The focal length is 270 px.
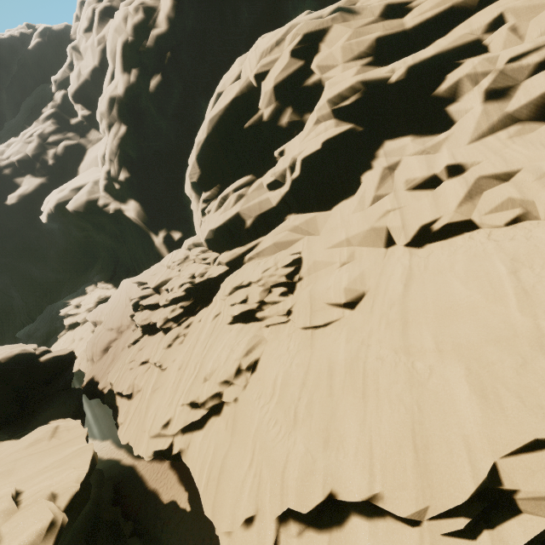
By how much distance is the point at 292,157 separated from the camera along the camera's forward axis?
45.2ft

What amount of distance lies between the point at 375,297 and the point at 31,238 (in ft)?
174

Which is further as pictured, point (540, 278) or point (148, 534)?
point (148, 534)

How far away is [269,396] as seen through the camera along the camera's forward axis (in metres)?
9.65

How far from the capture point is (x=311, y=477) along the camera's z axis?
6.42 meters

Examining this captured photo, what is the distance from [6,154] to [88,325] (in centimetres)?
4071

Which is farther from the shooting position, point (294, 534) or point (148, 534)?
point (148, 534)

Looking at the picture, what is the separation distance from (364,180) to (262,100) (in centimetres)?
778

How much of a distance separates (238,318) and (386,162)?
32.3 feet

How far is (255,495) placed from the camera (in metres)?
7.26

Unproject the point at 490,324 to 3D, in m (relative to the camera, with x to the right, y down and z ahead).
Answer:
(5.08, 1.22, 6.36)

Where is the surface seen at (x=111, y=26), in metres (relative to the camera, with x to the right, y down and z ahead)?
(-18.51, -28.17, 31.25)

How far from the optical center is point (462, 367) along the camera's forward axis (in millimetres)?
6098

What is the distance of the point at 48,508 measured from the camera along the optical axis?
21.4 ft

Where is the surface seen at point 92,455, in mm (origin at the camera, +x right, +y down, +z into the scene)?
(-6263, 6352, 9477)

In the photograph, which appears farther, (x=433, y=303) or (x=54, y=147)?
(x=54, y=147)

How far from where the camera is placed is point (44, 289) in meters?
43.2

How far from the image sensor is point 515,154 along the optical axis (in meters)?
8.52

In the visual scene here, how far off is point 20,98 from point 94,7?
30.3 m

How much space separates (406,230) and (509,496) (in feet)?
26.1

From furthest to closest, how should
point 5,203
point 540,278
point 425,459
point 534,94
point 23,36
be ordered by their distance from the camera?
point 23,36 → point 5,203 → point 534,94 → point 540,278 → point 425,459

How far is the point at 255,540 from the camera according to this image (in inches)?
262

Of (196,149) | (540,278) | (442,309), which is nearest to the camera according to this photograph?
(540,278)
